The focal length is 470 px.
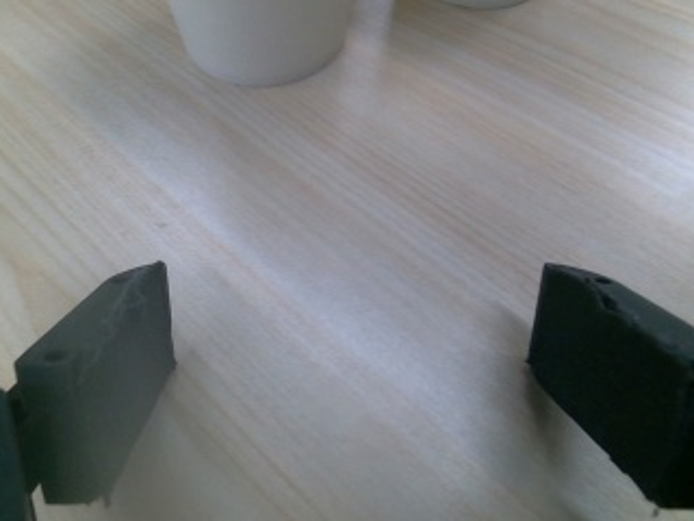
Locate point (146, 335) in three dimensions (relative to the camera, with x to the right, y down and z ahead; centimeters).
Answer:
(-3.4, 1.3, 7.8)

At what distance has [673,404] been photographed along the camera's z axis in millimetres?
64

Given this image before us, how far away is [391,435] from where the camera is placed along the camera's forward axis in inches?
3.88

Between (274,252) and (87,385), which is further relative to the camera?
(274,252)

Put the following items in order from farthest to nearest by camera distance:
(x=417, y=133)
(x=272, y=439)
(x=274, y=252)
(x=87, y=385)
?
(x=417, y=133), (x=274, y=252), (x=272, y=439), (x=87, y=385)

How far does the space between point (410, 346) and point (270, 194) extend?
0.054 meters

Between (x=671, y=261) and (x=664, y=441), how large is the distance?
73 millimetres

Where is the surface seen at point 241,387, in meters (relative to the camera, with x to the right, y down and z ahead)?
(-0.023, 0.028, 0.101)

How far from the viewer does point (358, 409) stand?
0.331 ft

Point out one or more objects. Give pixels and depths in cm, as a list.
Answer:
- paper cup (263, 37): 13.2 cm

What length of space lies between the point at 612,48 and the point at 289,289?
0.443ft

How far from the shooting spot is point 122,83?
0.144 m

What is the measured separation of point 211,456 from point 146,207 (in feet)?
0.218

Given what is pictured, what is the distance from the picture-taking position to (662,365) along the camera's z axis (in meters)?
0.065

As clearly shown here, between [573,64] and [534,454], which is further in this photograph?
[573,64]

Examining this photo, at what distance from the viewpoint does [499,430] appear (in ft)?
0.330

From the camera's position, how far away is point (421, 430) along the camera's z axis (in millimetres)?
100

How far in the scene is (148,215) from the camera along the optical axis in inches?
4.76
